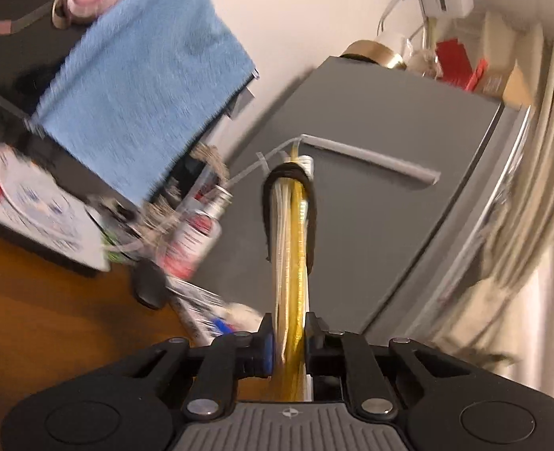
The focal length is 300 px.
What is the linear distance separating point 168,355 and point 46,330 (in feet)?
0.718

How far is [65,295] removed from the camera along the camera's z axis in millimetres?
261

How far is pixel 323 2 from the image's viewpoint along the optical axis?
2.340ft

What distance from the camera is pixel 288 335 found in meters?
0.113

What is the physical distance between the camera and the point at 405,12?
3.108 ft

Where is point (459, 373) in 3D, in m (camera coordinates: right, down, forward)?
(0.053, 0.042, 0.066)

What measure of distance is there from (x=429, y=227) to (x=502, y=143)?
23.0cm

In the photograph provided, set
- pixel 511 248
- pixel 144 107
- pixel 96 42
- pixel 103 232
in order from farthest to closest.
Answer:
1. pixel 511 248
2. pixel 144 107
3. pixel 103 232
4. pixel 96 42

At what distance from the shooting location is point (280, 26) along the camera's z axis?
0.685 m

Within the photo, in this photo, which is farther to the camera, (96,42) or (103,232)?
(103,232)

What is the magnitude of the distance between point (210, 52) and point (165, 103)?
130mm

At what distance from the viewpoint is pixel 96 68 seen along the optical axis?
356mm

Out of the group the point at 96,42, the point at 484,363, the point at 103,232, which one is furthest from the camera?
the point at 484,363

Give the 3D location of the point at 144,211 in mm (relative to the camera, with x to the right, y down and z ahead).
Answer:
(-274, -33, 570)

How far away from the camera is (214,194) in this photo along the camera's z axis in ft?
1.884

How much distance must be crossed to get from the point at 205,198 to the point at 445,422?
1.899ft

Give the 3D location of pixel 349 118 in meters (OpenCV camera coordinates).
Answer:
(0.155, -0.235, 0.601)

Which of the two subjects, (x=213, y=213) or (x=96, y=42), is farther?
(x=213, y=213)

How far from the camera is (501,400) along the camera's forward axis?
0.047 m

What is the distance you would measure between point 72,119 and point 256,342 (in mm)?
479

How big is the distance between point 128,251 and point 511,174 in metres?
0.721

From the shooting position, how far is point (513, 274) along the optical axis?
23.92 inches

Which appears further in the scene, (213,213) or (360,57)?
(360,57)
